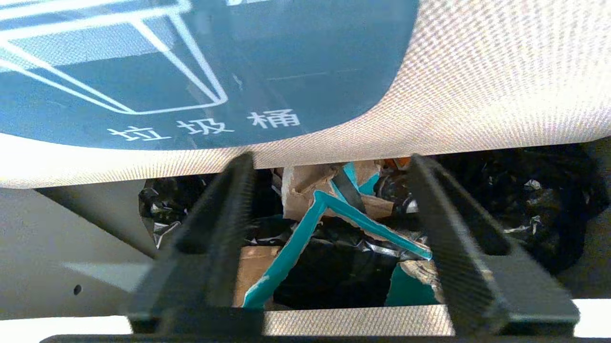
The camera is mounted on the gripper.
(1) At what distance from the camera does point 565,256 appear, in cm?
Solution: ~23.5 cm
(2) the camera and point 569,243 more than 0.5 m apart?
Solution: No
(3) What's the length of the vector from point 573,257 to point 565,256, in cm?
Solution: ~0.8 cm
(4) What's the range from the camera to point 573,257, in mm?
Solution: ~237 mm
